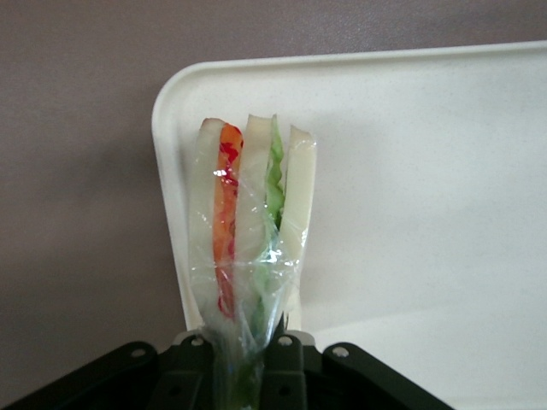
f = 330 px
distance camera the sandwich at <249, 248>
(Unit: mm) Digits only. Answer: 130
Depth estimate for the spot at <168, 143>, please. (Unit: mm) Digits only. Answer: 187
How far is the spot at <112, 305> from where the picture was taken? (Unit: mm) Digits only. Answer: 230
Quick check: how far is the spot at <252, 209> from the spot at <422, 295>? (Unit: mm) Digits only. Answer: 154
